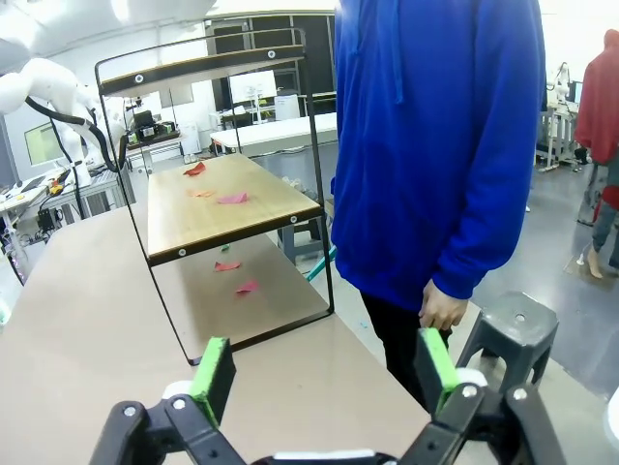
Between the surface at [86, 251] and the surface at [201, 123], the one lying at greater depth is the surface at [201, 123].
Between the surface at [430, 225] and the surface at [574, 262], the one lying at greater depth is the surface at [574, 262].
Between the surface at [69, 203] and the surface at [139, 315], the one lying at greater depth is the surface at [69, 203].
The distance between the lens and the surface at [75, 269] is 0.674 m.
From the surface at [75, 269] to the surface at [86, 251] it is 0.095 m.
